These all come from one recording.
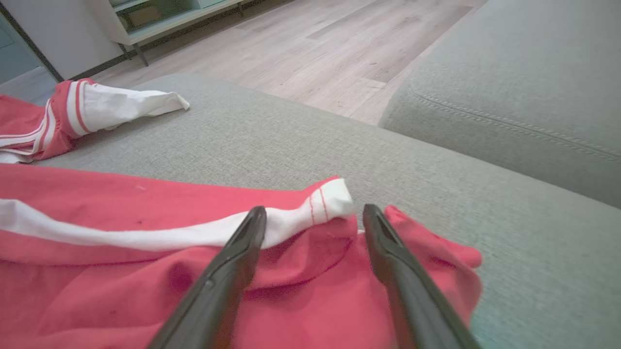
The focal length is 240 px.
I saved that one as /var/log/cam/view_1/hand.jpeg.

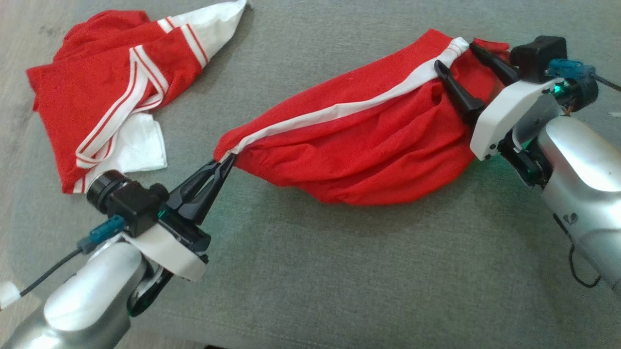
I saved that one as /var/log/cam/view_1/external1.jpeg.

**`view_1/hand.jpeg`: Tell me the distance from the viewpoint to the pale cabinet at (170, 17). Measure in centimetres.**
160.3cm.

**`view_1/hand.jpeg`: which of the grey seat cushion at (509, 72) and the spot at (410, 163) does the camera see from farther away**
The grey seat cushion at (509, 72).

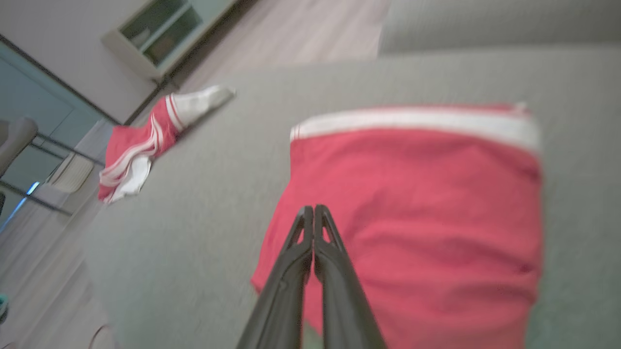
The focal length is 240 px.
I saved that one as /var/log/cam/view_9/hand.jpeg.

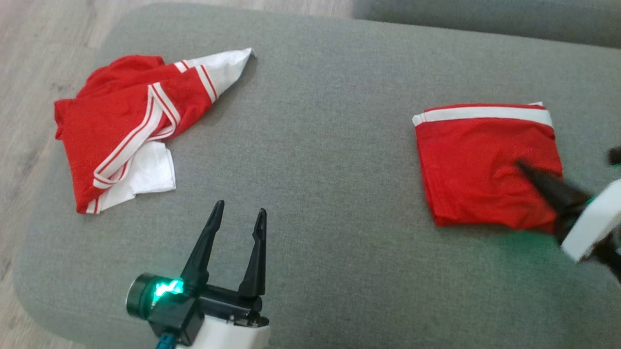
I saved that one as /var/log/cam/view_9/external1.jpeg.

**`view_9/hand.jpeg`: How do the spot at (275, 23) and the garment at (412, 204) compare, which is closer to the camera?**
The garment at (412, 204).

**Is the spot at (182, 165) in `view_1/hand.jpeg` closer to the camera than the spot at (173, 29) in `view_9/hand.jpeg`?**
Yes.

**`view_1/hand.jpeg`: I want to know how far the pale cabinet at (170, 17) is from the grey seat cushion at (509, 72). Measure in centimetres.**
208.8cm.

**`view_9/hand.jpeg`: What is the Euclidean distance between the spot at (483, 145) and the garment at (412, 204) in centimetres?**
5.1cm.

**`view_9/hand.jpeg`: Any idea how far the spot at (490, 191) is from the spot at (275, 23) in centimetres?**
189.5cm.

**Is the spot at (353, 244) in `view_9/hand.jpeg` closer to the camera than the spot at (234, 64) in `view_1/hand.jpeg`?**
Yes.

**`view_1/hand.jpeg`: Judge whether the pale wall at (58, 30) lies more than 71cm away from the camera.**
Yes.

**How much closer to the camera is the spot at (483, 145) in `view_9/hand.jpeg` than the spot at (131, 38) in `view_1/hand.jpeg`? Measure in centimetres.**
127.3cm.

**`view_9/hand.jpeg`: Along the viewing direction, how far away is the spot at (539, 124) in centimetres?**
16.8cm.

